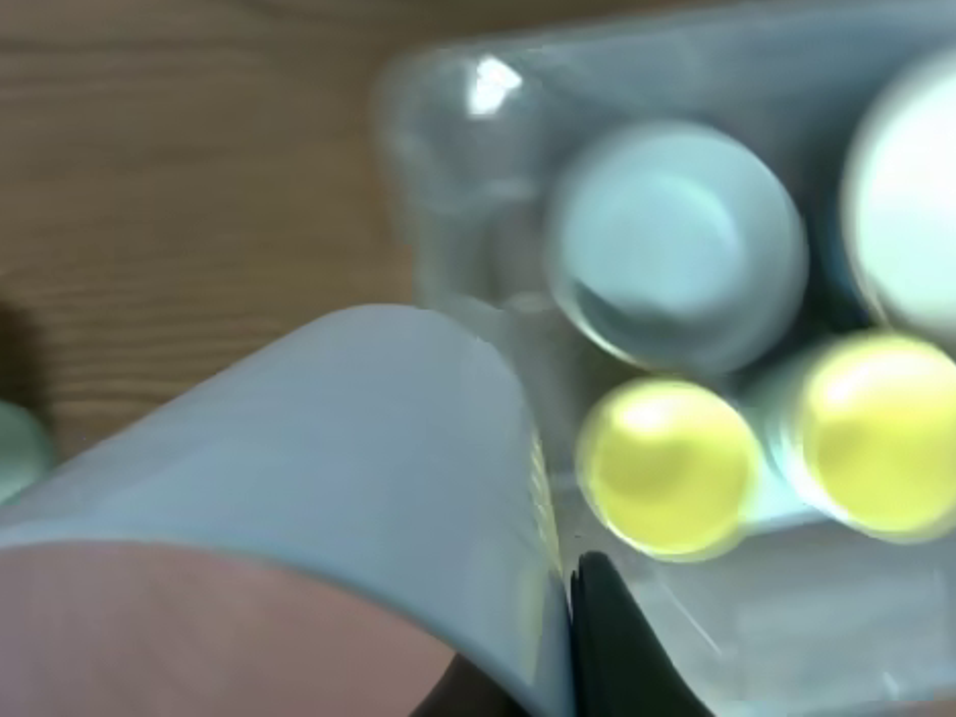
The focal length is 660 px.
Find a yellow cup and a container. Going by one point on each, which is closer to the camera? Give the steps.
Yellow cup: at (671, 463), depth ≈ 29.6 cm
Container: at (834, 622), depth ≈ 38.0 cm
Compare the depths: 29.6 < 38.0
Closer to the camera: yellow cup
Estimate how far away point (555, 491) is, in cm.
38.0
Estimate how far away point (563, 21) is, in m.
0.40
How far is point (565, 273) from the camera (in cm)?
33.8
